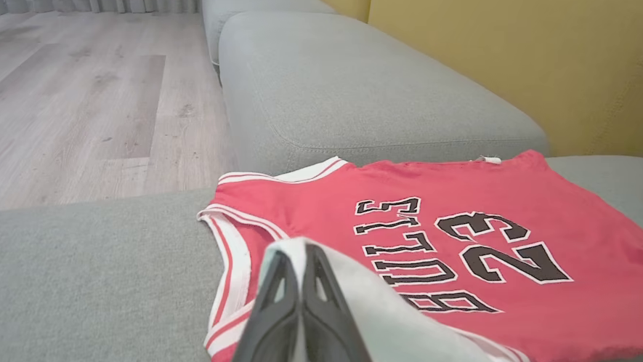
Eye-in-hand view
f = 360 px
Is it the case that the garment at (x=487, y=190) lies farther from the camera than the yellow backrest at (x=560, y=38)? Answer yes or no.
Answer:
no
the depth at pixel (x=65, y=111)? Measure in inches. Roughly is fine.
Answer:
~53 in
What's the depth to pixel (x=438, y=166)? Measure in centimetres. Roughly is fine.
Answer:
~46 cm
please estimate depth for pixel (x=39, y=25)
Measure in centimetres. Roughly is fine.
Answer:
~247 cm
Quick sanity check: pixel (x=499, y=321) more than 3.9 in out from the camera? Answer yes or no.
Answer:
yes
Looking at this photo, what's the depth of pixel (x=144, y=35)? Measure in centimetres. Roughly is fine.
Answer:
~243 cm
